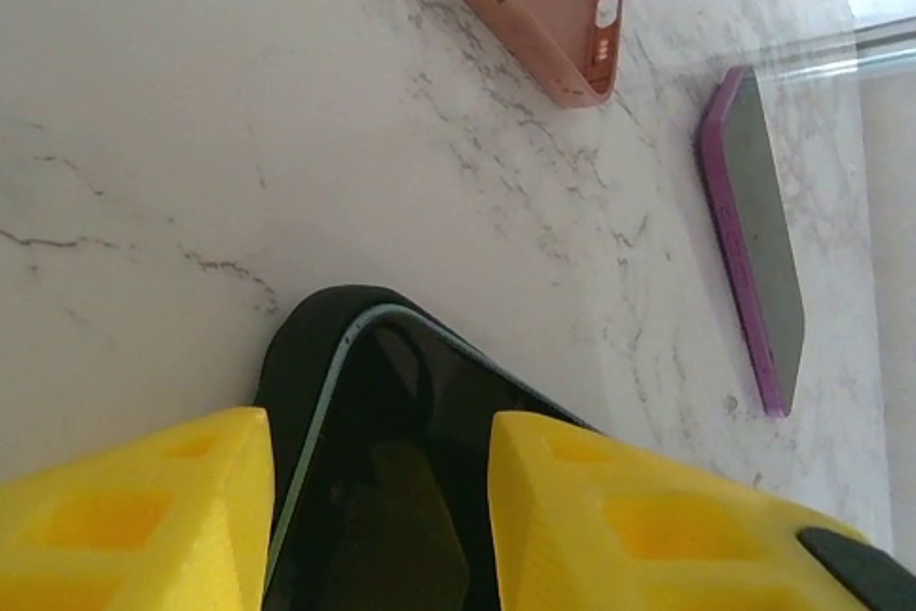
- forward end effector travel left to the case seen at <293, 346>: 1.6 centimetres
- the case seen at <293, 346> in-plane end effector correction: left: 1.3 centimetres, then up: 0.3 centimetres
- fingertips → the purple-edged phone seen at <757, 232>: 26.0 centimetres
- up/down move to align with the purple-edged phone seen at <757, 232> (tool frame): down: 8.1 centimetres
